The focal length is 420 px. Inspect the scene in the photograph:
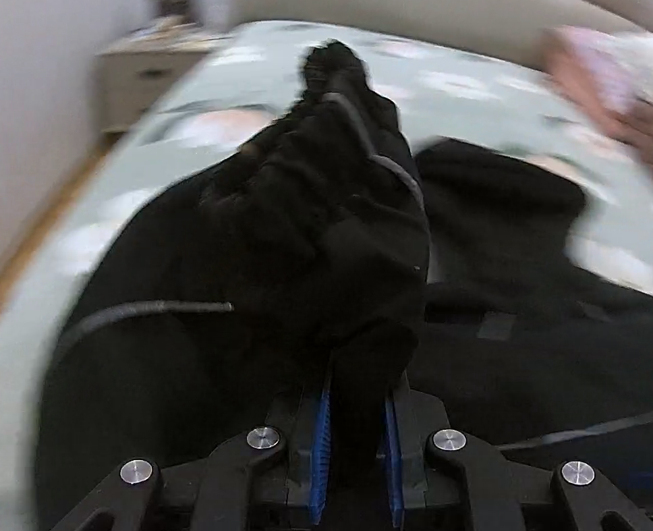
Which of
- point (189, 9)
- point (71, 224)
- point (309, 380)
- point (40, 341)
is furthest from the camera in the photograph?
point (189, 9)

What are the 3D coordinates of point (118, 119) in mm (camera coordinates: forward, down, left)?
(1345, -528, 789)

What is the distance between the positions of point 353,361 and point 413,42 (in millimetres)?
1355

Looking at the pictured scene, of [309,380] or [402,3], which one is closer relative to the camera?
[309,380]

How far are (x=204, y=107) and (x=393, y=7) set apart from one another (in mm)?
870

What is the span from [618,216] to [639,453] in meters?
0.486

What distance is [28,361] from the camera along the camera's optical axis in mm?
293

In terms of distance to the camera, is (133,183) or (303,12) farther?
(303,12)

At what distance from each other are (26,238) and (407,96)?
46.23 inches

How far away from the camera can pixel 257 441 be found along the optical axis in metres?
0.075

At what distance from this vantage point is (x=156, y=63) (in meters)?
1.206

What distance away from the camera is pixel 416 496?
63 mm

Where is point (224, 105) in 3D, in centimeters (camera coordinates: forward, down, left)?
(68.1, -27.9, 18.4)

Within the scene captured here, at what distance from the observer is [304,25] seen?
1.184 meters

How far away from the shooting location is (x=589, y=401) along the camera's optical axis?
0.965 ft

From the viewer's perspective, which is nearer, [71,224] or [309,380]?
[309,380]

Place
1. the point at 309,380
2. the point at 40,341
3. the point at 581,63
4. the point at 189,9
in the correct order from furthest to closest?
the point at 189,9 > the point at 581,63 > the point at 40,341 > the point at 309,380

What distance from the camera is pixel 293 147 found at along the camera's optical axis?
103mm

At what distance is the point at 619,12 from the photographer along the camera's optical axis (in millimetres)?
1073

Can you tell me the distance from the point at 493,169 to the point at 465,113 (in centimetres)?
39.6

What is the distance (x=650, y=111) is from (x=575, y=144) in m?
0.268

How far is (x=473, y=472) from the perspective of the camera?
6.2 centimetres

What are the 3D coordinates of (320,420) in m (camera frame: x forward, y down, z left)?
(0.080, 0.031, 0.002)
